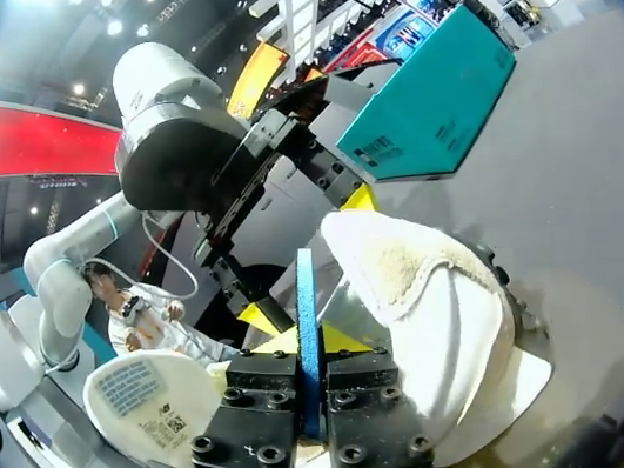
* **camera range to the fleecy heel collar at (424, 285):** 0.07 meters
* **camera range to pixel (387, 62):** 2.33 meters
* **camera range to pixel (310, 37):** 5.35 meters
